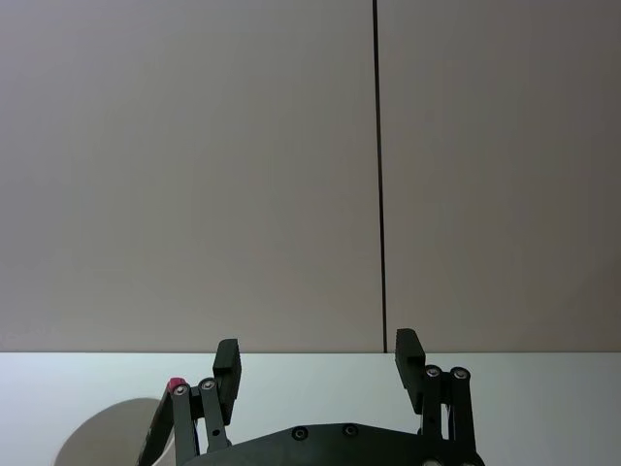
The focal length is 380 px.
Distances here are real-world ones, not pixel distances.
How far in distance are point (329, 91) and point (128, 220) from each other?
297mm

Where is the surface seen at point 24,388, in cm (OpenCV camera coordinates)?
(-39.2, 21.5, 52.3)

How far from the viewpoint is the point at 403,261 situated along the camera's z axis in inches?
18.27

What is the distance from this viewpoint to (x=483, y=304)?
0.474 m

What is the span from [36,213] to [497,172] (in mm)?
568

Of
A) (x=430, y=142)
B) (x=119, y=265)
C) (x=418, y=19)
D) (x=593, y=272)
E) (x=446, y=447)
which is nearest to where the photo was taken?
(x=446, y=447)

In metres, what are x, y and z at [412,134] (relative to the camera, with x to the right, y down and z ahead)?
(0.110, -0.105, 0.403)

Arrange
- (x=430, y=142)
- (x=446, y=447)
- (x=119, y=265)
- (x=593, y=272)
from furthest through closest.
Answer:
1. (x=119, y=265)
2. (x=593, y=272)
3. (x=430, y=142)
4. (x=446, y=447)

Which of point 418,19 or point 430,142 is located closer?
point 418,19

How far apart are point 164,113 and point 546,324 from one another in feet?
1.723

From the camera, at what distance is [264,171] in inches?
17.27

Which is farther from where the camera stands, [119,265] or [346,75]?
[119,265]

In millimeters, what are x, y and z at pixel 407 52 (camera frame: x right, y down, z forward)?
(97, -177, 373)

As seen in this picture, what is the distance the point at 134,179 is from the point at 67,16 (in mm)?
178

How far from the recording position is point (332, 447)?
106 mm

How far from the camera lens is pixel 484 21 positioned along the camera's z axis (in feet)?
1.161

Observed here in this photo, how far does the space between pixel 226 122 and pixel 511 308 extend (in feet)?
1.339

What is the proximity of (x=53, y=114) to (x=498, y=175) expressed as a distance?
507mm

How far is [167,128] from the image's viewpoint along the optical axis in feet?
1.418

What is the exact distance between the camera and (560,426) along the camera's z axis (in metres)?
0.404

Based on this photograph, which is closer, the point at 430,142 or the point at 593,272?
the point at 430,142

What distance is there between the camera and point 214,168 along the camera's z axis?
44.5cm

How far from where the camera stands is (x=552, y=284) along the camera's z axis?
452 mm
